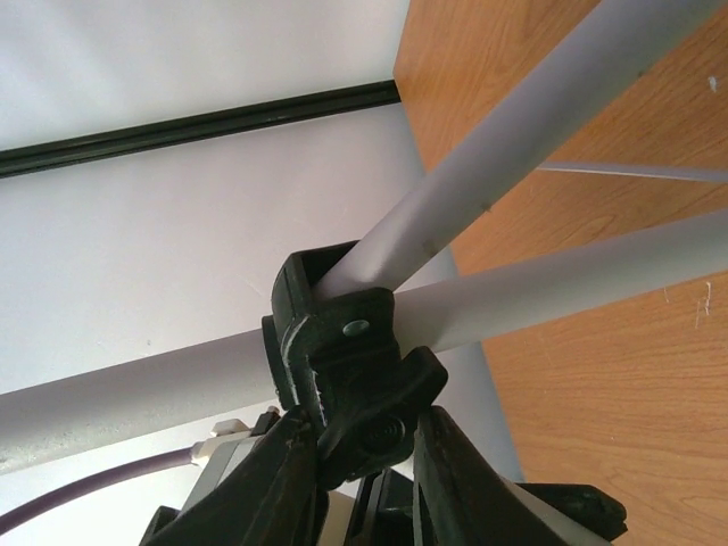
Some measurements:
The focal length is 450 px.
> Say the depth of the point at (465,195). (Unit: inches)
About 3.2 in
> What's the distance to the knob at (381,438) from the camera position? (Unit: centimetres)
About 8.8 cm
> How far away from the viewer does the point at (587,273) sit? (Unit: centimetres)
About 12.2 cm
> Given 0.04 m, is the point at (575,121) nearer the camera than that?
No
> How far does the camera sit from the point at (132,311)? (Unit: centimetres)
About 65.5 cm
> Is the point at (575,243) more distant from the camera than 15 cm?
Yes
